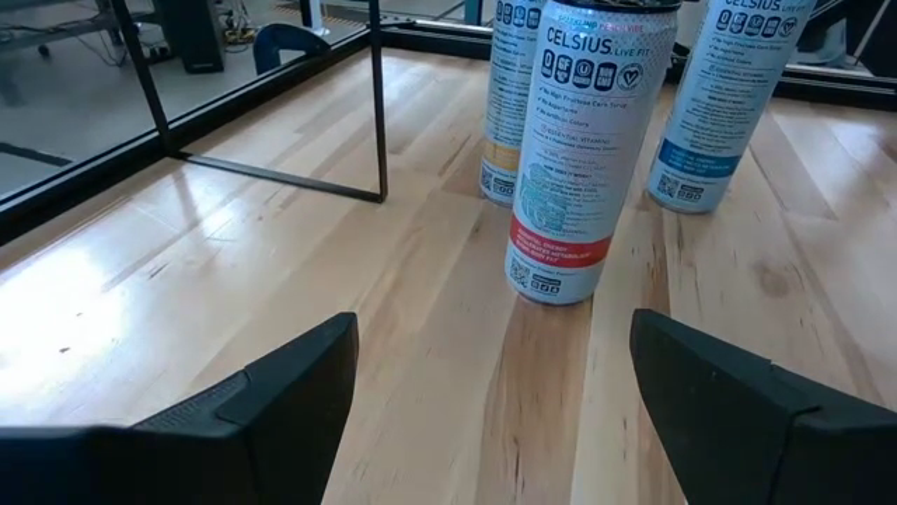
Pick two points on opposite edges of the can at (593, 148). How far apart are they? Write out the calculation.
Physical size ≈ 5.2 cm
Opposite edges: (524, 138), (636, 155)
Size in the image = √((636 − 524)² + (155 − 138)²) = 113 px
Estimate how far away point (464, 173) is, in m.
0.385
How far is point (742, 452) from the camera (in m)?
0.070
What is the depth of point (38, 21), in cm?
283.7
